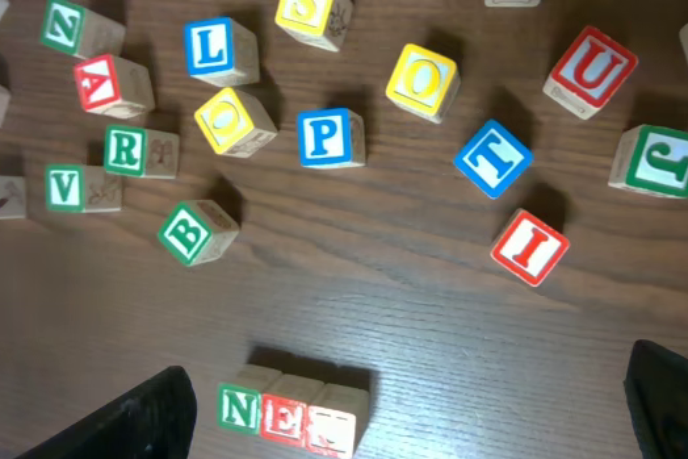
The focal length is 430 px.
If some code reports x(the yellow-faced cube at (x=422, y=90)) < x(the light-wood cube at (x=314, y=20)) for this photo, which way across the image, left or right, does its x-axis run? Left.
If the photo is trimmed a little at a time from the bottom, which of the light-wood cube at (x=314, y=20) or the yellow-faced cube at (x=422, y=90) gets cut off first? The yellow-faced cube.
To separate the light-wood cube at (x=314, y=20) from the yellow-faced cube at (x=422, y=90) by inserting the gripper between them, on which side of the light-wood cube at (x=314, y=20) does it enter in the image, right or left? Right.
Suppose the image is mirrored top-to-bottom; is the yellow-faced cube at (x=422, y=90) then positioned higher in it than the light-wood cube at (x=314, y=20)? Yes.
